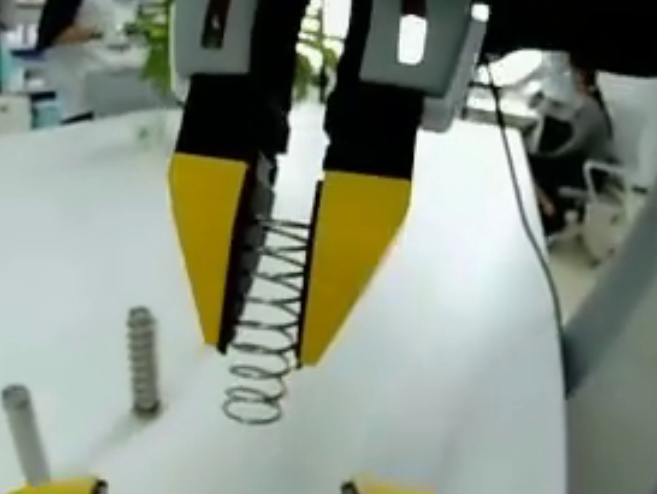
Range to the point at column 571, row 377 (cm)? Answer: 34.2 cm
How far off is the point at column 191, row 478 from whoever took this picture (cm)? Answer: 20.1 cm
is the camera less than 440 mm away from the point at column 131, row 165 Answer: no
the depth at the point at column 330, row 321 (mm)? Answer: 119 mm
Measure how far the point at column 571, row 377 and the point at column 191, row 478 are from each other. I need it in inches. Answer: 11.0 in
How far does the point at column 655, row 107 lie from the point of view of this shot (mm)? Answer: 3071 mm
